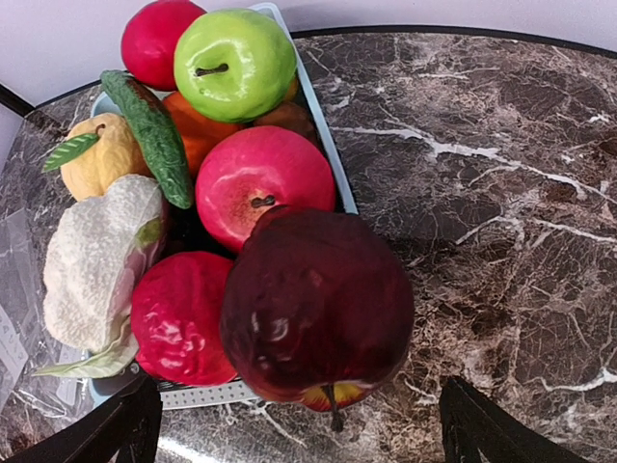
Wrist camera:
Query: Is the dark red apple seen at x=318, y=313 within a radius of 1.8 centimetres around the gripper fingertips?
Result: no
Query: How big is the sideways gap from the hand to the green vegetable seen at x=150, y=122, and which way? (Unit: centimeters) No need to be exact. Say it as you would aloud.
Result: left by nine centimetres
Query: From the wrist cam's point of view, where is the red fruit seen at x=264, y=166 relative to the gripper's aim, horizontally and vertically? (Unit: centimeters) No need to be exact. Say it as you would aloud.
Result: left by two centimetres / up by five centimetres
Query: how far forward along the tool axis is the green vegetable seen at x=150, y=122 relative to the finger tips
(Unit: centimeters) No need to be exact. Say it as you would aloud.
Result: thirteen centimetres
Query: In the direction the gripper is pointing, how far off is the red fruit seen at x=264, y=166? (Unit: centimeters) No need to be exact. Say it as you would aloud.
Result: nine centimetres
